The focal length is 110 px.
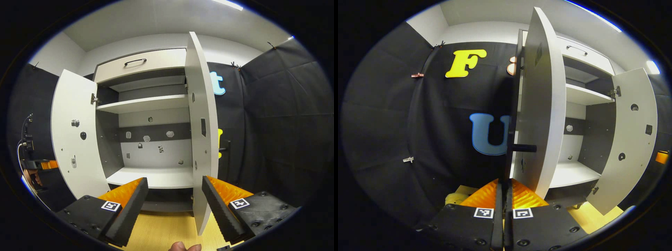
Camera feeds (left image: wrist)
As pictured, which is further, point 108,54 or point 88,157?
point 108,54

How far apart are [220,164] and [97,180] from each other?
94.3 centimetres

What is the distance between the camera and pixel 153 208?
1.596 ft

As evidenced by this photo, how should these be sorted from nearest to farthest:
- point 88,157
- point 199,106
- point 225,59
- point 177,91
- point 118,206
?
point 118,206, point 199,106, point 88,157, point 177,91, point 225,59

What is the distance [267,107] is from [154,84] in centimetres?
84.5

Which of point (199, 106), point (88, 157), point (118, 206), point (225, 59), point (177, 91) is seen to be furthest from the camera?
point (225, 59)

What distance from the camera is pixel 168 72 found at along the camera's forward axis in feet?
1.55

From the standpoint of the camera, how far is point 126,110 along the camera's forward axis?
63.8cm

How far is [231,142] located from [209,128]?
2.789ft

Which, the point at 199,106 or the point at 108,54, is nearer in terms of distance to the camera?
the point at 199,106

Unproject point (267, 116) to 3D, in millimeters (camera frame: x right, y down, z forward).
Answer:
(756, -87, 590)

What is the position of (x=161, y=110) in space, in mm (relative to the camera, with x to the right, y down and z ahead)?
(-35, -111, 718)

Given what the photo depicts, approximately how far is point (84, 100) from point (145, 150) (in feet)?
1.67

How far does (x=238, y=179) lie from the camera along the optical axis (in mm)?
819

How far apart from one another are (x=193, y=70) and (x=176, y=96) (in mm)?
180

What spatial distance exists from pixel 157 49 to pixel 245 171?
1238 mm

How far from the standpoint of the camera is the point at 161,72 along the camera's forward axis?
0.47 m

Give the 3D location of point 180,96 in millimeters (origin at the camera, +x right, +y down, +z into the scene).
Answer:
(55, -131, 439)

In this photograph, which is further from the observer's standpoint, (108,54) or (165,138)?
(108,54)

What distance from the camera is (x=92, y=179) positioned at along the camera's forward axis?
38.2 cm

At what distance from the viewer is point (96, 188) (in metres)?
0.38

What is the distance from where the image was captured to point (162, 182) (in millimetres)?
476

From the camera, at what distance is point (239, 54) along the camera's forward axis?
953 millimetres
